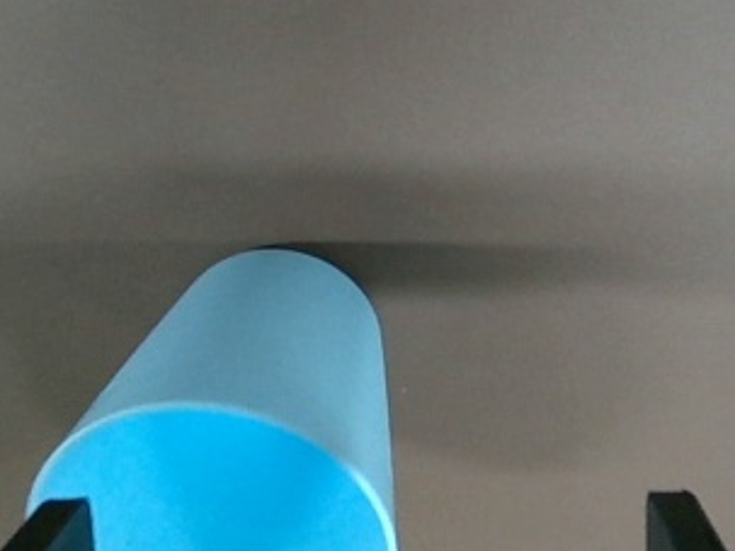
Quick one: depth of the spot at <563, 370>, in cm? Format: JSON
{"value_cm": 27.2}

What's the depth of the spot at <151, 472> in this frame, in cm? Format: JSON
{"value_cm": 25.5}

how far apart the spot at <517, 256> and the spot at <251, 217>
In cm, please. Format: JSON
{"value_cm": 7.3}

More than 30 cm between the camera and the spot at <517, 256>? Format: JSON
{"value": false}

Calculate the distance from the spot at <551, 66> to the spot at <563, 370>. In cm, please. Format: JSON
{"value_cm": 9.1}

Camera distance of the spot at <251, 217>, in cm? Format: JSON
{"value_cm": 25.8}

What depth does the camera see the spot at <551, 66> at, in cm? Format: JSON
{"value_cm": 22.8}

